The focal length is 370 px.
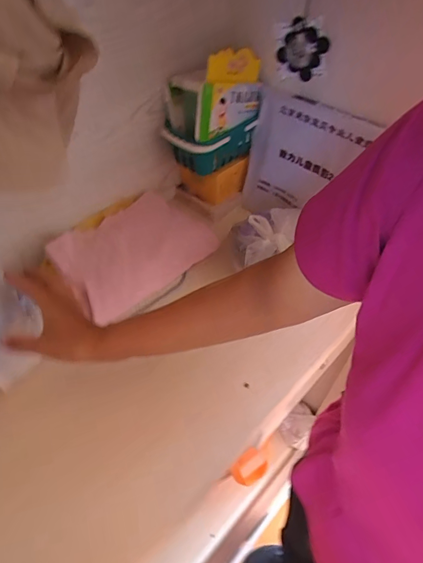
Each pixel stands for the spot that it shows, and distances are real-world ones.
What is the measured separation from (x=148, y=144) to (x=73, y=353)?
1.450 feet

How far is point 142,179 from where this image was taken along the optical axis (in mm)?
762

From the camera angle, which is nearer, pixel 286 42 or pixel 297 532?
pixel 286 42

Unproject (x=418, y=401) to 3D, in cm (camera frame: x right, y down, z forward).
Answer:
(12.7, 7.4, 22.8)

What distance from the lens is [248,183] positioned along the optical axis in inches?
31.30

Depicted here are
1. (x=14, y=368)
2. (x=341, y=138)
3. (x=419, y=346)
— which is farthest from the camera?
(x=341, y=138)

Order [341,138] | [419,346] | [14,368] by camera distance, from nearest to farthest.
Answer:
1. [419,346]
2. [14,368]
3. [341,138]

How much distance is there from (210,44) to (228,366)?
656 millimetres

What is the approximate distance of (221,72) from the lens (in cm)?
62.6

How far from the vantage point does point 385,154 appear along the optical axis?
24.3cm

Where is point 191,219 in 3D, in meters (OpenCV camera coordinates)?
(-0.043, -0.133, 0.792)

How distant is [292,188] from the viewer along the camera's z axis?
74.1cm

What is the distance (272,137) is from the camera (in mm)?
726

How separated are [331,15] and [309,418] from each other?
1.120 m

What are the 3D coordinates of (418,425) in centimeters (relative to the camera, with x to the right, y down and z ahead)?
(12.7, 8.8, 22.7)

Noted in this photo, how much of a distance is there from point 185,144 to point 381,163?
0.478 m

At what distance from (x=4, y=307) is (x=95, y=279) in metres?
0.160

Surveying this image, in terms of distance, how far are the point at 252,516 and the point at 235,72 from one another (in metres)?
1.173

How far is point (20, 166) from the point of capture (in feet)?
1.392

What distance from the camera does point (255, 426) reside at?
0.566 meters

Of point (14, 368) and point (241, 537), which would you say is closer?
point (14, 368)

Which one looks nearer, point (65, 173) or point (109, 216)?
point (65, 173)

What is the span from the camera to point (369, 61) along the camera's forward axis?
20.97 inches
